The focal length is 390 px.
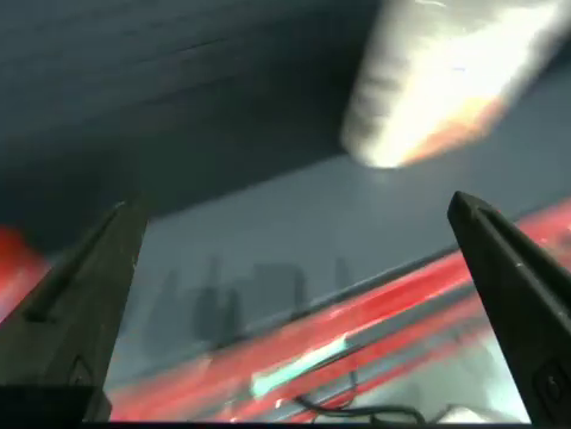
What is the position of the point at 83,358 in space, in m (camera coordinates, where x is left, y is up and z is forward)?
(0.044, -0.031, 0.081)

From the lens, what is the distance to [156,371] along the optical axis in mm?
299

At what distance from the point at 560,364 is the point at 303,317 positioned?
0.838ft

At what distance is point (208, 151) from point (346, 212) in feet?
0.53

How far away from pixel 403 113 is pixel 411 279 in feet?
0.47

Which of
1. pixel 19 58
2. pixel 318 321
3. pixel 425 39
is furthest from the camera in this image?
pixel 19 58

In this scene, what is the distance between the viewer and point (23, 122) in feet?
1.38

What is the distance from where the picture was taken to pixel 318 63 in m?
0.49

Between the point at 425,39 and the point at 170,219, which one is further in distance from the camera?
the point at 170,219

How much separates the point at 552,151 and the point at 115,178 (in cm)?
45.1

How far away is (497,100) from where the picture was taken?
37.7cm

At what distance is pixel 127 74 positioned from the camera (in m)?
0.43

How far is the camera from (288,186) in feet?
1.30

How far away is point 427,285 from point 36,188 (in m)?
0.40

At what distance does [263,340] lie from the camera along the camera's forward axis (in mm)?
312

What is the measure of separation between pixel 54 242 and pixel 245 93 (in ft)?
0.87

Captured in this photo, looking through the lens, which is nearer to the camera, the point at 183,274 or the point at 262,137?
the point at 183,274

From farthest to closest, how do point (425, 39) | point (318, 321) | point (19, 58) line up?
point (19, 58), point (318, 321), point (425, 39)

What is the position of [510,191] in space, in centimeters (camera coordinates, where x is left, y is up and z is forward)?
(-21.8, 2.2, 38.4)

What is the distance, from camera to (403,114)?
33.6 cm

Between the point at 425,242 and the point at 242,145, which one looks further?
the point at 242,145

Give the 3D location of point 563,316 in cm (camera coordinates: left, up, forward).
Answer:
(-5.4, -2.0, 7.7)

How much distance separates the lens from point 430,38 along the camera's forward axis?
272 millimetres
